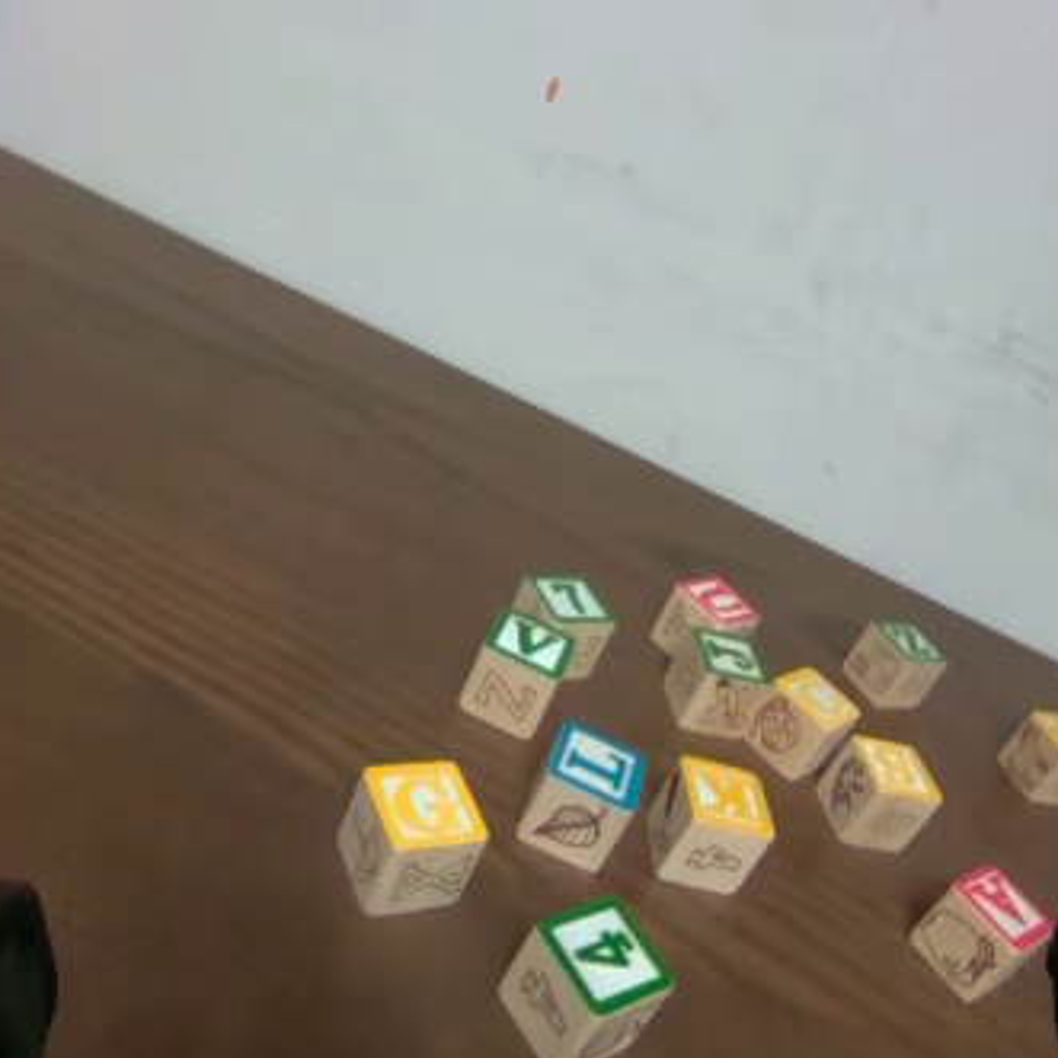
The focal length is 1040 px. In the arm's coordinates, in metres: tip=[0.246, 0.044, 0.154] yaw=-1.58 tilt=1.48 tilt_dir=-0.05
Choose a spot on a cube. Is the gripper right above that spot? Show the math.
Cube: pixel (589, 976)
Going straight down, the gripper lands: below the image
Gap right in the image ≈ 0.067 m
Gap up in the image ≈ 0.109 m
Image right, in the arm's axes = (cos(yaw), sin(yaw)) = (cos(-1.58), sin(-1.58)) = (-0.009, -1.000)
Image up, in the arm's axes = (-sin(yaw), cos(yaw)) = (1.000, -0.009)
Move = gap right * image right + gap up * image up = 0.067 * (-0.009, -1.000) + 0.109 * (1.000, -0.009) = (0.108, -0.068) m
New position = tip + move = (0.246, 0.044) + (0.108, -0.068) = (0.354, -0.024) m
Length of the move = sqrt(0.108^2 + (-0.068)^2) = 0.128 m
Lined up (within 0.02 m)? 0.128 >= 0.02, so no
